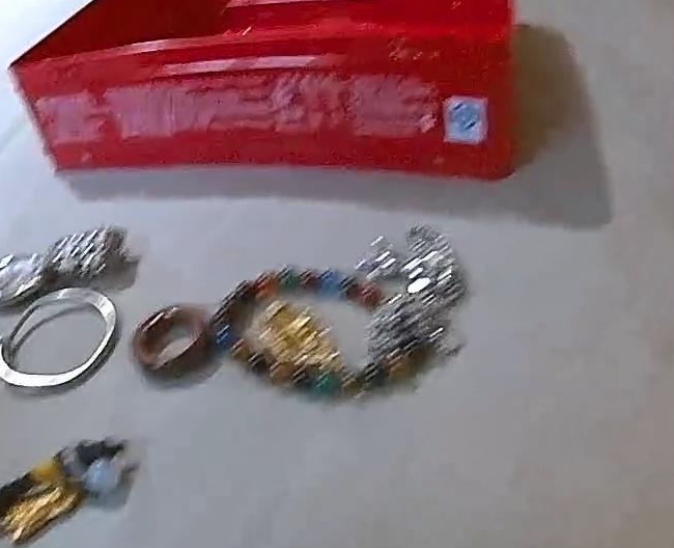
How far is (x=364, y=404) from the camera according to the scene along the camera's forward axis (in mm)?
195

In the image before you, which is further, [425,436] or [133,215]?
[133,215]

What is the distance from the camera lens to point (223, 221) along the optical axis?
10.69 inches

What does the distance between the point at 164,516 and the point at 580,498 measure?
0.396 feet

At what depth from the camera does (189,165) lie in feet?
1.022

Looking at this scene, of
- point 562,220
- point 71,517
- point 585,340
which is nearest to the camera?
point 71,517

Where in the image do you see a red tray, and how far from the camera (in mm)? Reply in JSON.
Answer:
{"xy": [278, 113], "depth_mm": 282}

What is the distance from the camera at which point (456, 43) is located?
9.58 inches

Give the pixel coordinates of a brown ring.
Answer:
[174, 341]

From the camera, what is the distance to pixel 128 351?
0.219 meters

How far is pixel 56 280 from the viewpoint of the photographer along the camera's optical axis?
9.90 inches

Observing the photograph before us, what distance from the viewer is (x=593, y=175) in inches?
11.14

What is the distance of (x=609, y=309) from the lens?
220 millimetres

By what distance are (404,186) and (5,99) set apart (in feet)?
1.090

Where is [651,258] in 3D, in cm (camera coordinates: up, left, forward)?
(1.3, -12.9, 23.9)

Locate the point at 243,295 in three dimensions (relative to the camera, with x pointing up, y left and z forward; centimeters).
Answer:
(-0.8, 3.3, 22.7)

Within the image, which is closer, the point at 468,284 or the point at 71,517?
the point at 71,517

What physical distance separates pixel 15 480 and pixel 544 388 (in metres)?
0.171

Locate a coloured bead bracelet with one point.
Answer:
(309,341)
